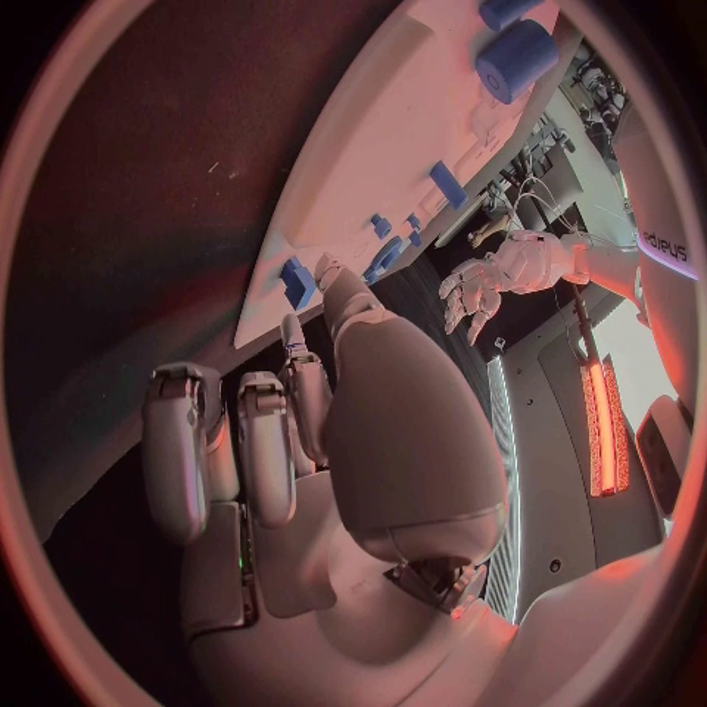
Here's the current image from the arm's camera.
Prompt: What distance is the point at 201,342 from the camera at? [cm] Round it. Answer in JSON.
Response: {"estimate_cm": 12}

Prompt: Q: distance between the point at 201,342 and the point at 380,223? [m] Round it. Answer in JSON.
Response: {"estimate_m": 0.15}

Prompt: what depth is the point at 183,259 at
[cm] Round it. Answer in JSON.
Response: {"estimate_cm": 7}

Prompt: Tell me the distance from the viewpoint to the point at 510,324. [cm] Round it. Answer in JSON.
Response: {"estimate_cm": 240}

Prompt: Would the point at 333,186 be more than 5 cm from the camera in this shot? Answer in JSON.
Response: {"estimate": true}

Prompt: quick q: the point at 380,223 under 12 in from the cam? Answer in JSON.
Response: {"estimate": true}

